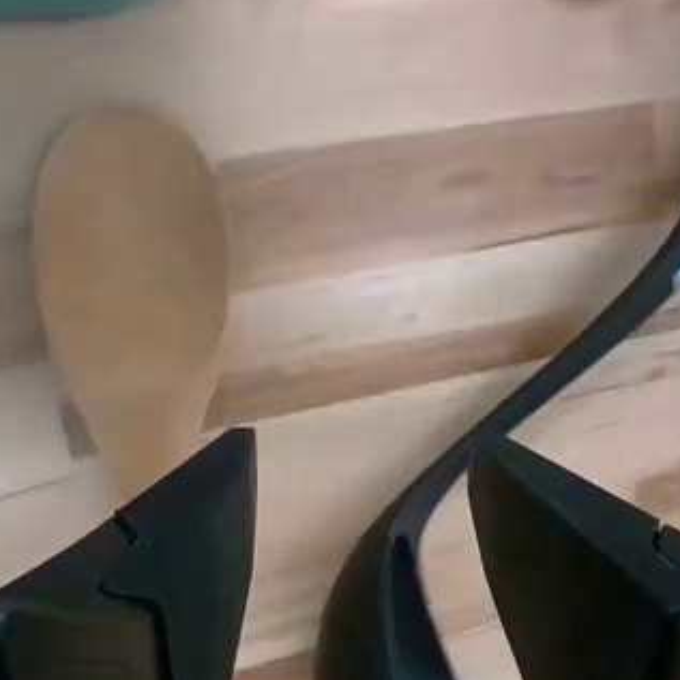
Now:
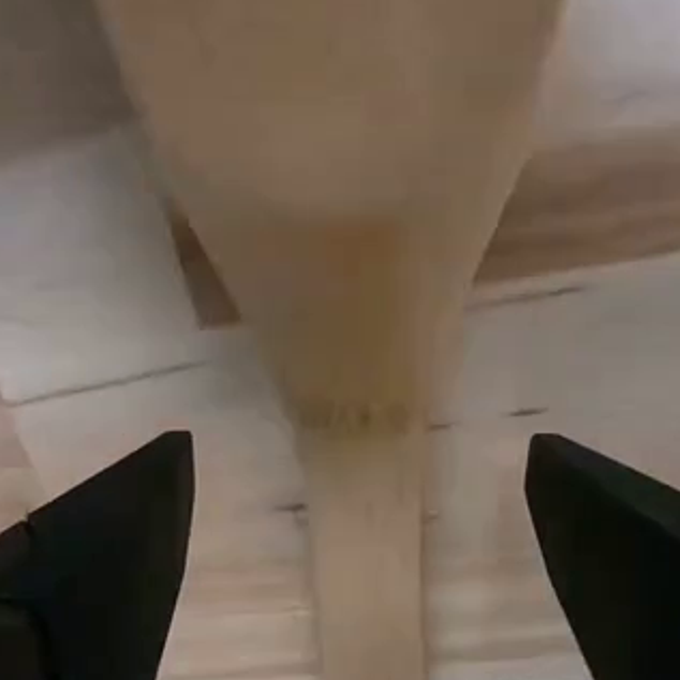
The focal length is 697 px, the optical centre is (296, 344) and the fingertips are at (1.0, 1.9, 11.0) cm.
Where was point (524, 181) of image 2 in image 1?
[222, 383]
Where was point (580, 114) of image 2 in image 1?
[242, 357]
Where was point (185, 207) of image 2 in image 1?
[71, 399]
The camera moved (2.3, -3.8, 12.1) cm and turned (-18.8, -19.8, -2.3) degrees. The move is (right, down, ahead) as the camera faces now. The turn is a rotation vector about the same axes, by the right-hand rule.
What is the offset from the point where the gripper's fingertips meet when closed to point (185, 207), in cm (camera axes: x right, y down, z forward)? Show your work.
Same point in image 1: (71, 399)
Lens distortion: small
Corrected for the turn = (71, 399) rotated by (18.8, 19.8, 2.3) degrees = (321, 163)
Shift in x = 321 - 185 = 136 px
Pixels from centre = 321 - 296 = 25 px
Depth = (focal length * move right - pixels from centre * move ahead) / shift = (697 * 2.3 - 25 * 12.1) / 136 = (1603.1 - 302.5) / 136 = 1300.6 / 136 = 9.6 cm
Right of the camera = (x - centre x) * depth / focal length = (185 - 296) * 9.6 / 697 = -1.5 cm
Down from the camera = (y - centre y) * depth / focal length = (207 - 344) * 9.6 / 697 = -1.9 cm
From the fingertips = (right, down, depth) - fingertips = (-1.5, -1.9, 9.6) - (1.0, 1.9, 11.0) = (-2.5, -3.8, -1.4) cm
Between the fingers? no
